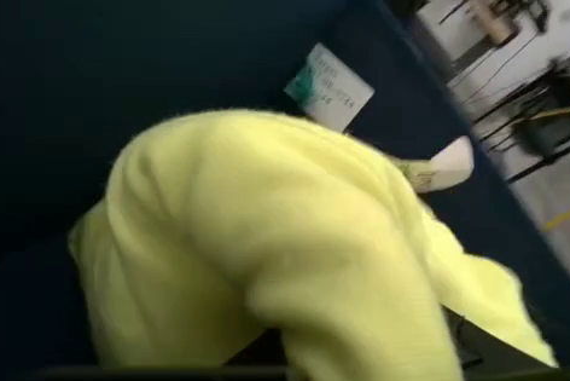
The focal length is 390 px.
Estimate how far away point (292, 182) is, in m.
0.08
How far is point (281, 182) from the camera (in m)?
0.08
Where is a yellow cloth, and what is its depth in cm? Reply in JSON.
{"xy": [260, 229], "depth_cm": 7.3}
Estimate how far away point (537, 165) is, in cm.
267.8
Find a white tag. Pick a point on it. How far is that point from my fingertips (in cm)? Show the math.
Where the fingertips would meet: at (355, 286), depth: about 10.9 cm
White tag: at (327, 90), depth: about 20.9 cm
Ahead = object depth - fingertip depth = 20.9 - 10.9 = 10.0 cm
Right of the fingertips: about -0.5 cm
Down from the fingertips: about -8.8 cm
Total distance = sqrt(ahead^2 + right^2 + down^2) = sqrt(10.0^2 + (-0.5)^2 + (-8.8)^2) = 13.3 cm
